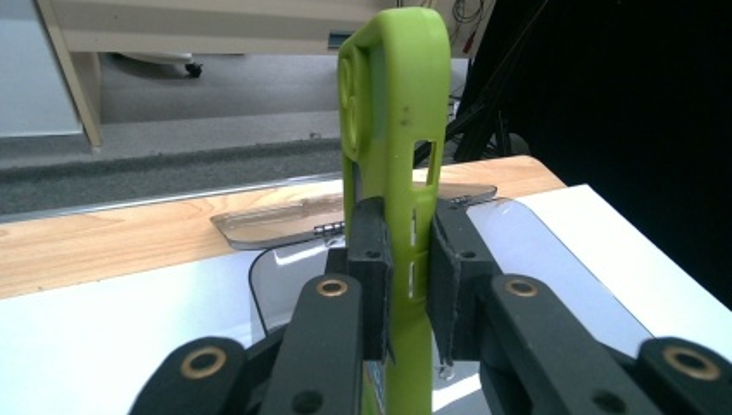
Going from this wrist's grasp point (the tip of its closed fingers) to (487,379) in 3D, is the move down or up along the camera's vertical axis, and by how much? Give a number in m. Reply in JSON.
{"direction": "down", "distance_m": 0.027}

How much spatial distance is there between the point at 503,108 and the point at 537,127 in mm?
184

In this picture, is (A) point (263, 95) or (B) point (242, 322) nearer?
(B) point (242, 322)

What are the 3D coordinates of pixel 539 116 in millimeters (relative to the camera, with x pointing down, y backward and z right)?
(-363, -1494, 691)

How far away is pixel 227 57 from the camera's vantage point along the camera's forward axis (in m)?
1.909

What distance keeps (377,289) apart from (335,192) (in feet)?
1.205

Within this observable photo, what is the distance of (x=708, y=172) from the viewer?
1.001m

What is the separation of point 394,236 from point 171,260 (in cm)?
30.9

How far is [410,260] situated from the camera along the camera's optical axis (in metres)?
0.097

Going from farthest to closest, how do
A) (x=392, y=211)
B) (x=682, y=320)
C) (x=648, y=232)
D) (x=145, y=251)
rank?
(x=648, y=232), (x=682, y=320), (x=145, y=251), (x=392, y=211)

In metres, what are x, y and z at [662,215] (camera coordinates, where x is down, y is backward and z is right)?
(0.024, -1.123, 0.892)

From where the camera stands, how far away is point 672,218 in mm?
1098

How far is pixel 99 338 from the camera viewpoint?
261 millimetres

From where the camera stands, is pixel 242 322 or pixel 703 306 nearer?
pixel 242 322

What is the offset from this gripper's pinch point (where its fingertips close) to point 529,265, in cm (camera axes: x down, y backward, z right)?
(4.2, -20.4, 12.8)

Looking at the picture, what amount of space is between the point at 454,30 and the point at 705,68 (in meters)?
0.830

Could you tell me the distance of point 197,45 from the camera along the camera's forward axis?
1.201m

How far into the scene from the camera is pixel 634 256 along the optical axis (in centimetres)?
45.0

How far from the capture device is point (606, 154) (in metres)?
1.256

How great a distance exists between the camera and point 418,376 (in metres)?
0.111

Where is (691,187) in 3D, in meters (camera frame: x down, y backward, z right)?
(-0.056, -1.042, 0.910)

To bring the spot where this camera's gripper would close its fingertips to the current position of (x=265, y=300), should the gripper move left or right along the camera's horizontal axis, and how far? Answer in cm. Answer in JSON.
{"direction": "left", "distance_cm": 7.3}

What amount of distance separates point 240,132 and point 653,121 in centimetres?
141.8

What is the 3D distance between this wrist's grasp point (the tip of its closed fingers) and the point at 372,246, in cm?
3.2

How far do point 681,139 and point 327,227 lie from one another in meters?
1.234

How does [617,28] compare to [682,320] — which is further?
[617,28]

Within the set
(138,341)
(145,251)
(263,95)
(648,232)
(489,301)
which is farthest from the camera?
(263,95)
